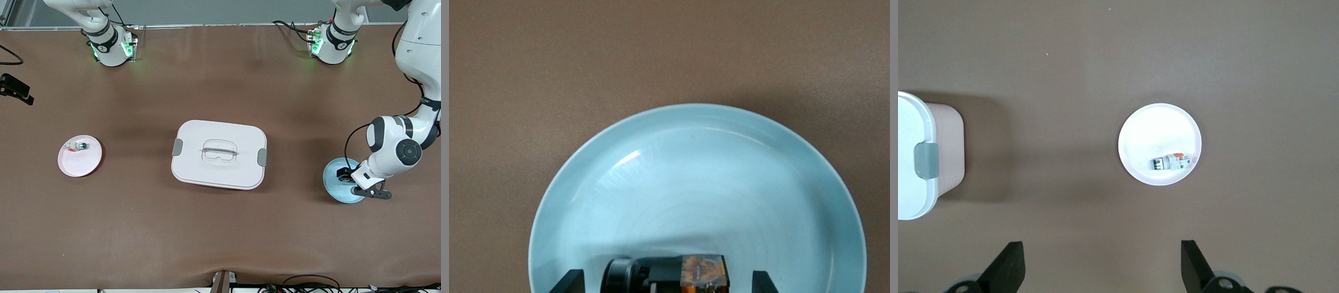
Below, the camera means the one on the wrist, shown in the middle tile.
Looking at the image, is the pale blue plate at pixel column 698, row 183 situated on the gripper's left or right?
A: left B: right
B
